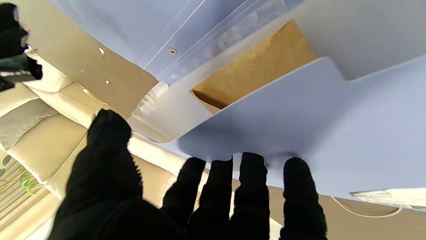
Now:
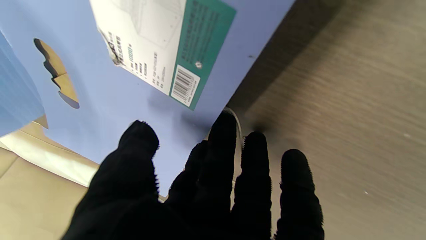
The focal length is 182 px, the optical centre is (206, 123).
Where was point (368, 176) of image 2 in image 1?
out of view
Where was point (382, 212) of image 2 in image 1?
out of view
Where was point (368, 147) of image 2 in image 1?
out of view
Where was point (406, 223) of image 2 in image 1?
out of view
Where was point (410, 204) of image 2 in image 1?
out of view
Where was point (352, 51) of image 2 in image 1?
out of view
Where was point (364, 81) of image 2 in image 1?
out of view
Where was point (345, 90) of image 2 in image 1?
out of view
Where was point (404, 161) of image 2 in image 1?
out of view
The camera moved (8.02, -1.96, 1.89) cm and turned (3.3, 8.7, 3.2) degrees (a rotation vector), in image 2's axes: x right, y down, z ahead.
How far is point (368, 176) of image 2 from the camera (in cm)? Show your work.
In image 1: out of view, so can't triangulate
Depth by eye ≈ 12.6 cm
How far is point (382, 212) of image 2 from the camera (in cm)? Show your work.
In image 1: out of view, so can't triangulate
Depth by eye ≈ 14.5 cm
